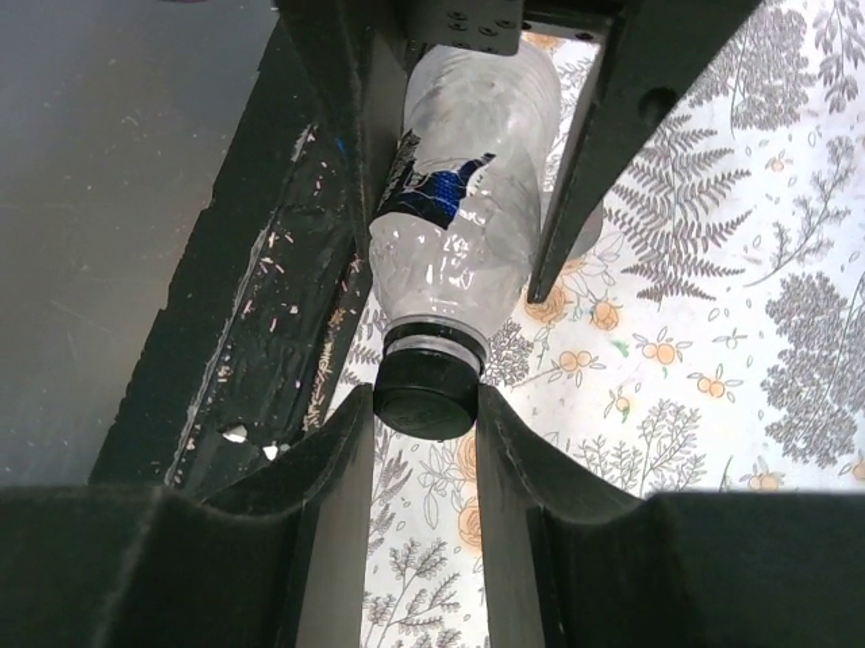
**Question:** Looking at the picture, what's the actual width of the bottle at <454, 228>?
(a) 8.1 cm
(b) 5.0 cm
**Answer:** b

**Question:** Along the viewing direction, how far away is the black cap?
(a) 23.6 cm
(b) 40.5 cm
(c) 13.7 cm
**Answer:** c

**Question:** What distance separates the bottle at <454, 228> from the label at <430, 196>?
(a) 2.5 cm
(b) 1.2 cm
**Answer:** b

